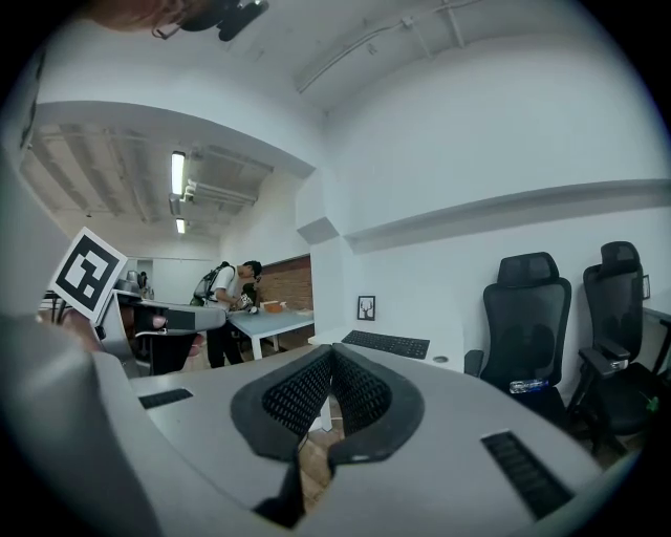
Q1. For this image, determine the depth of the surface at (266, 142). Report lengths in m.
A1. 0.968 metres

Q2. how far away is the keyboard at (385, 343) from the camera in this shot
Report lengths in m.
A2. 0.702 metres

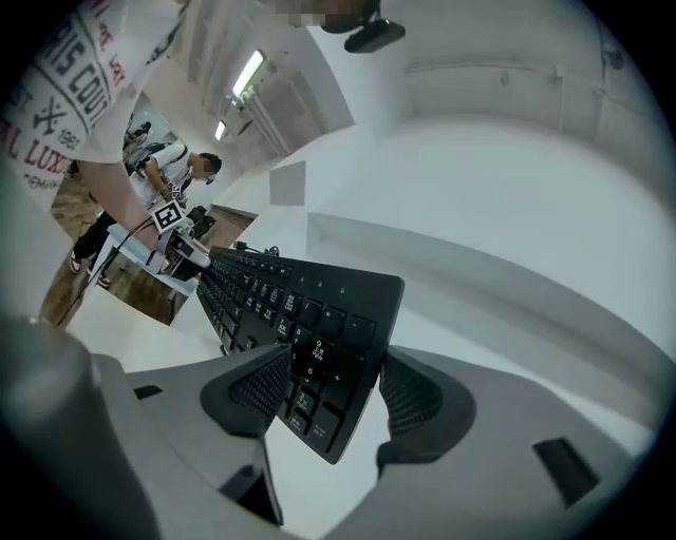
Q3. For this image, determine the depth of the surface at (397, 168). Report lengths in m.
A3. 0.597 metres

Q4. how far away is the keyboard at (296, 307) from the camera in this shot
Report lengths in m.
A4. 0.111 metres

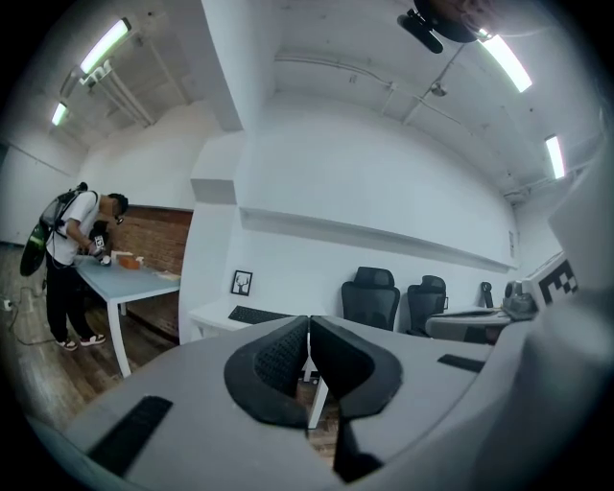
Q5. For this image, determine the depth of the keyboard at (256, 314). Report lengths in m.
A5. 0.739 metres

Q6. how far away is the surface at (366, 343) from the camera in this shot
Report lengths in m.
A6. 0.063 metres

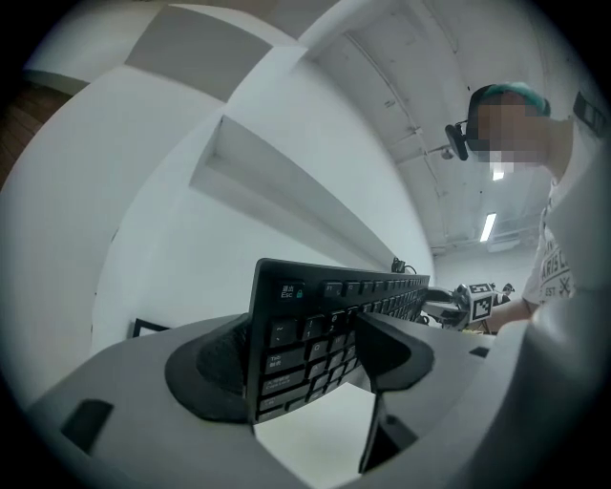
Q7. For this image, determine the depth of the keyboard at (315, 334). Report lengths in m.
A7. 0.091 metres

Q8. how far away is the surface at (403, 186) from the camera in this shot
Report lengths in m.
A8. 1.715 metres

